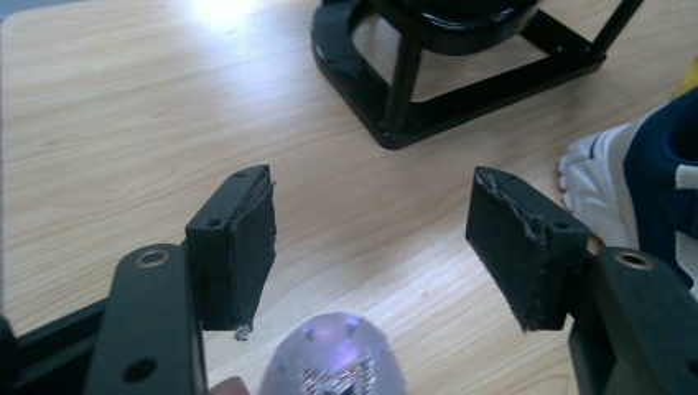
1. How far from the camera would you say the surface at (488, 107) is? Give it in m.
0.30m
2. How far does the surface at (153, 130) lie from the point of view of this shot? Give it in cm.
28cm
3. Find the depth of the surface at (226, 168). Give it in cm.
26cm
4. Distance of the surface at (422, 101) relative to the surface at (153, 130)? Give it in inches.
9in
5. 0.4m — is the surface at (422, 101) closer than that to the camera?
yes
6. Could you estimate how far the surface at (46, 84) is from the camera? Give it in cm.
30cm
